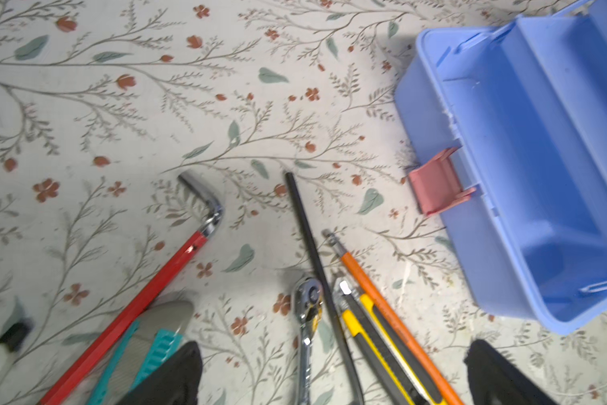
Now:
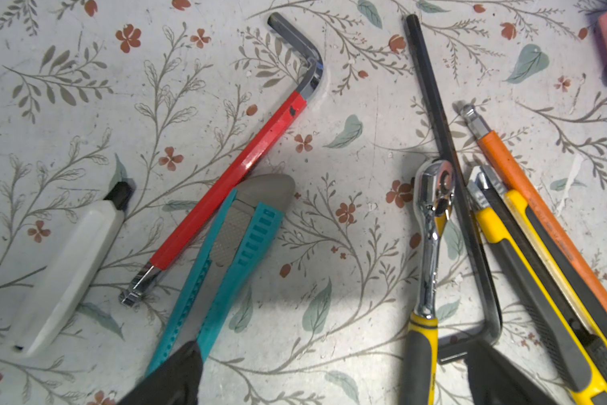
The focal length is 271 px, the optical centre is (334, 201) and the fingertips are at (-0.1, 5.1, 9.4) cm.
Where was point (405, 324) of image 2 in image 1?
out of view
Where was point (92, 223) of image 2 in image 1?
out of view
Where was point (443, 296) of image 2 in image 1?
[320, 387]
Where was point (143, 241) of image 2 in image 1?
[34, 381]
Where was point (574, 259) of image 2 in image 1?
[409, 341]
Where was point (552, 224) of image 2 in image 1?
[392, 316]
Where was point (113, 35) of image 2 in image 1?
[30, 187]
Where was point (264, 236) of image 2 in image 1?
[162, 359]
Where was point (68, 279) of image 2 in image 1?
out of view
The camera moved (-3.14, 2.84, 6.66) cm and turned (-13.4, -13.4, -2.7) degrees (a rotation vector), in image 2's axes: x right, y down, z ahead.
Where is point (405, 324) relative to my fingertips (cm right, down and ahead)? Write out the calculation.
Match in image 1: out of view, so can't triangulate
Depth by eye ≈ 16.8 cm
Right of the camera ≈ 4.4 cm
Down from the camera ≈ 7.1 cm
From the fingertips = (right, down, depth) - fingertips = (4.4, 7.1, 16.8) - (-0.1, 5.1, 9.4) = (4.5, 2.0, 7.4) cm
Between the fingers? no
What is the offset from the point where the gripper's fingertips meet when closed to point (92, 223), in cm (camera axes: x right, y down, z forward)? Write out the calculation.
Match in image 1: out of view, so can't triangulate
Depth by eye ≈ 15.6 cm
Right of the camera = (x - centre x) · depth / focal length = (92 - 334) · 15.6 / 271 = -13.9 cm
Down from the camera = (y - centre y) · depth / focal length = (223 - 201) · 15.6 / 271 = 1.3 cm
From the fingertips = (right, down, depth) - fingertips = (-13.9, 1.3, 15.6) - (-0.1, 5.1, 9.4) = (-13.8, -3.8, 6.2) cm
Between the fingers? no
